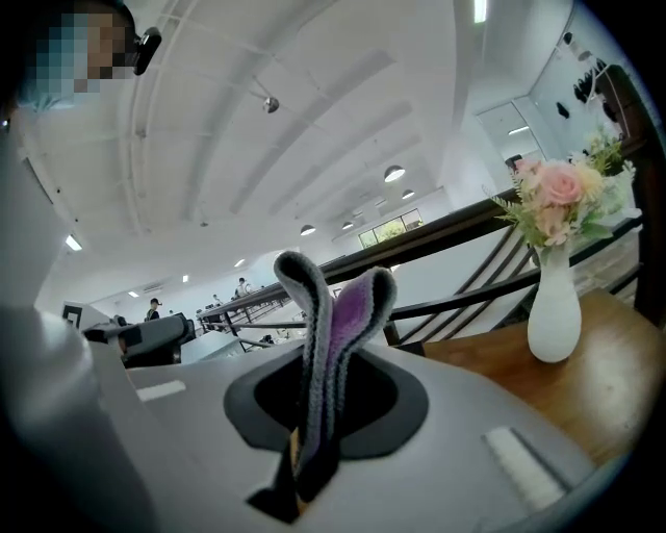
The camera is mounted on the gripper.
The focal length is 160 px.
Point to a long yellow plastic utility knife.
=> This image doesn't seem to have a long yellow plastic utility knife in it.
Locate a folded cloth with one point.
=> 327,344
